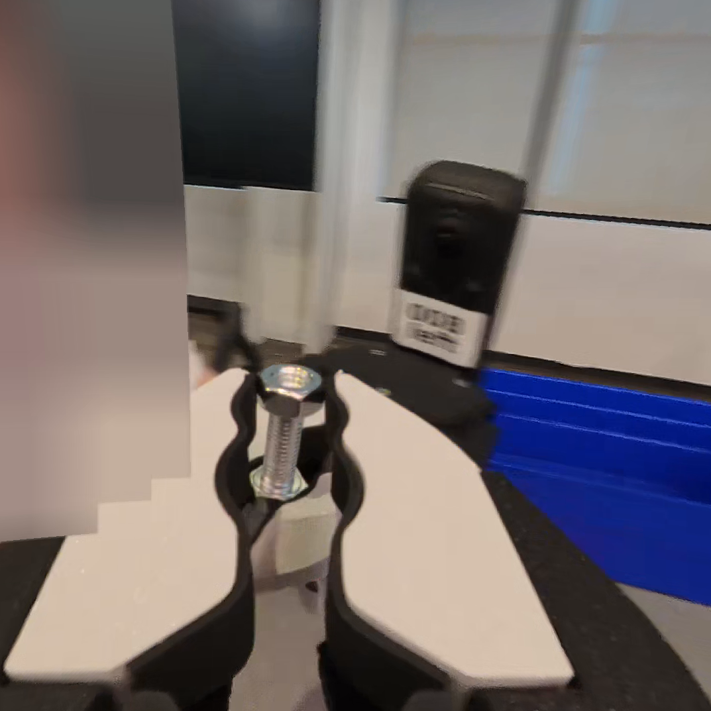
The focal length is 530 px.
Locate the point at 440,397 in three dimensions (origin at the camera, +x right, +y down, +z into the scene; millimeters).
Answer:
(33, 19, 223)

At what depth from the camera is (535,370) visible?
2.987 metres

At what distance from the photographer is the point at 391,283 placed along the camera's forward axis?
3062 mm

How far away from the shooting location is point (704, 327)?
2774 millimetres

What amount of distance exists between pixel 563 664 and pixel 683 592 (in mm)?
497

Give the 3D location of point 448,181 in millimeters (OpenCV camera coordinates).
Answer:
(32, -61, 211)

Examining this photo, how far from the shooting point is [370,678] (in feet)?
0.221

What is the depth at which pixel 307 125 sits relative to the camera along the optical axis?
64.08 inches

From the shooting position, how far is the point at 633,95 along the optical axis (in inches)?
104.58

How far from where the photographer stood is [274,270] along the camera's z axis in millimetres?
2958

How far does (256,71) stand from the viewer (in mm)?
1607

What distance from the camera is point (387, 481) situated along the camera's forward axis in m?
0.090

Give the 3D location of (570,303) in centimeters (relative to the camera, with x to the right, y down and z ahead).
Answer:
(105.4, -22.6, 288.0)

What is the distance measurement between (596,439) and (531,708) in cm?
62.9
